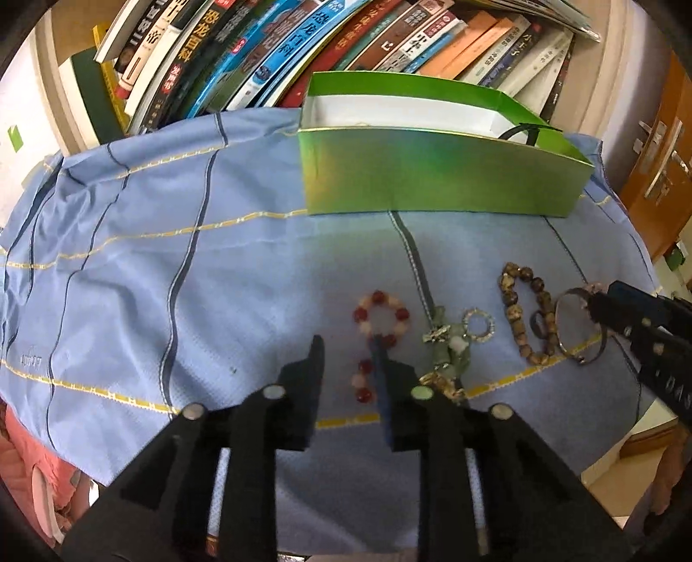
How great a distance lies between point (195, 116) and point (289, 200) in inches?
8.73

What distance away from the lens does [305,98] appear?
0.609ft

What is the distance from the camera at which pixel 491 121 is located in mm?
312

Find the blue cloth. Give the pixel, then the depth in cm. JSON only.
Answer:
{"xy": [174, 268], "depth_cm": 17.4}

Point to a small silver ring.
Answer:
(478, 325)

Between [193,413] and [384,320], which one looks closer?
[193,413]

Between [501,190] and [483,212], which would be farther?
[483,212]

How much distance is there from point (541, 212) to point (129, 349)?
1.214 ft

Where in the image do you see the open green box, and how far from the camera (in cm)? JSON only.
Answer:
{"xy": [432, 178], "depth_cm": 18.0}

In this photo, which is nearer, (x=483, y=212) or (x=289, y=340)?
(x=289, y=340)

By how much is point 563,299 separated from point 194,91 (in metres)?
0.452

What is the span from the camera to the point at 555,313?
15.3 cm

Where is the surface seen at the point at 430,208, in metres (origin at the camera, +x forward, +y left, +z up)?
(0.206, -0.069, 0.055)

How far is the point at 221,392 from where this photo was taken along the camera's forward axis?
125mm

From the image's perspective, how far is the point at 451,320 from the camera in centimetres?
15.5

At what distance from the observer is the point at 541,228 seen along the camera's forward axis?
0.205 m

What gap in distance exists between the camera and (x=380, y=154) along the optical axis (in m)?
0.162

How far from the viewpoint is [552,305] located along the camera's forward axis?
154mm

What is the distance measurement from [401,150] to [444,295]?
0.326ft

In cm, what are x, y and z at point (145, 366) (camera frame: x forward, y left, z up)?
(12.3, 12.5, -5.7)
